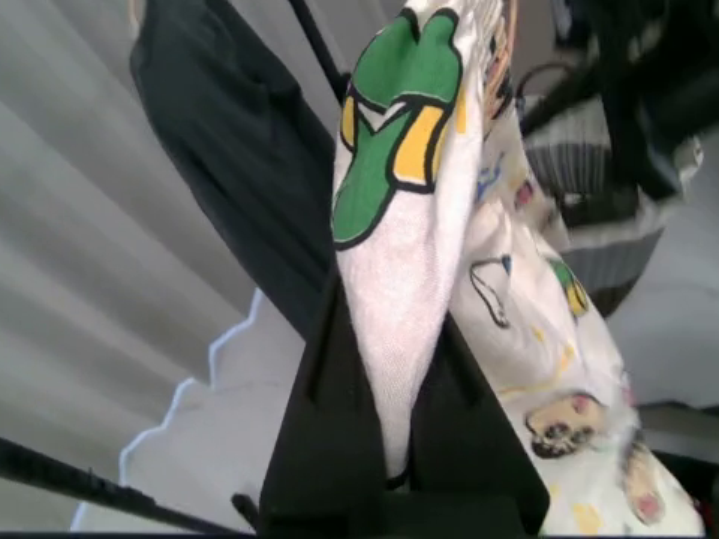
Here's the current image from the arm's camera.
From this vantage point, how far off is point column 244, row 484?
Looks like 1236mm.

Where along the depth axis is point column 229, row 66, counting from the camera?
It's 593mm away.

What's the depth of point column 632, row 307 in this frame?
About 1123mm.

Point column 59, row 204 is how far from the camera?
Depth: 1074mm.

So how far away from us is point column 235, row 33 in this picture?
Roughly 580mm from the viewpoint.

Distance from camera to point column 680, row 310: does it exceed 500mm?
Yep

